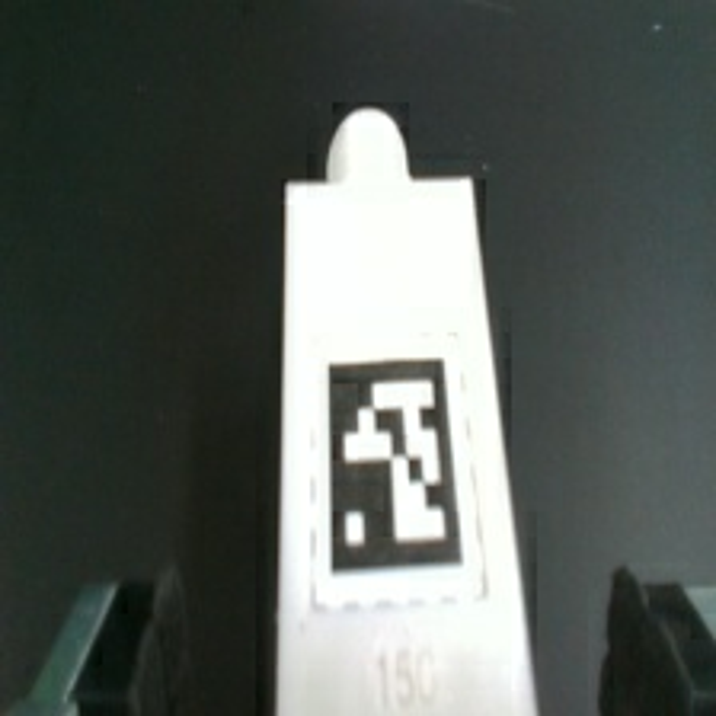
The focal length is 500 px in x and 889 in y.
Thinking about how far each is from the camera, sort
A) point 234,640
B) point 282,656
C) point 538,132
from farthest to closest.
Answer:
point 538,132, point 234,640, point 282,656

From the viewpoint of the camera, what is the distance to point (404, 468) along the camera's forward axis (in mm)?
79

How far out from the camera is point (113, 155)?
14.1 centimetres

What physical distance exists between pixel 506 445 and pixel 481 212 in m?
0.04

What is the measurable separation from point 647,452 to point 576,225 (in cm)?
3.9

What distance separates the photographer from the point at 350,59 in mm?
154

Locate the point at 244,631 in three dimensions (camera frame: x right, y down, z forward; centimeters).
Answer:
(-2.5, 3.3, 10.5)

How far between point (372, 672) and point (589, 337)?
3.36 inches

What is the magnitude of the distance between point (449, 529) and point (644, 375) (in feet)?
0.25

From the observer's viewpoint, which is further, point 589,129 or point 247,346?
point 589,129

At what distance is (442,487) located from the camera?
7.9cm

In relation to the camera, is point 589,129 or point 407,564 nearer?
point 407,564

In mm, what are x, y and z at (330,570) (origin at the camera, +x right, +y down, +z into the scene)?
(-5, 18, 74)

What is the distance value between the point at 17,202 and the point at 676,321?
174 millimetres

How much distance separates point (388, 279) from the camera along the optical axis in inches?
3.54

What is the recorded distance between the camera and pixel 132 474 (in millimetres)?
114

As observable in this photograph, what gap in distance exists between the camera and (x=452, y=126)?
5.82 inches

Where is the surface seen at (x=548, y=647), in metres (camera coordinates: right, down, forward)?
(0.039, 0.035, 0.106)

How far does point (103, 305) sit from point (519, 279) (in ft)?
0.35

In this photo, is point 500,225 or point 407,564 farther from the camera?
point 500,225

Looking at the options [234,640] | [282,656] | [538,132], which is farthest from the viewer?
[538,132]

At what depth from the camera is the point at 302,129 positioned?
14.6 cm

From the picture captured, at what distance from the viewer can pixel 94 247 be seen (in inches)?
5.18
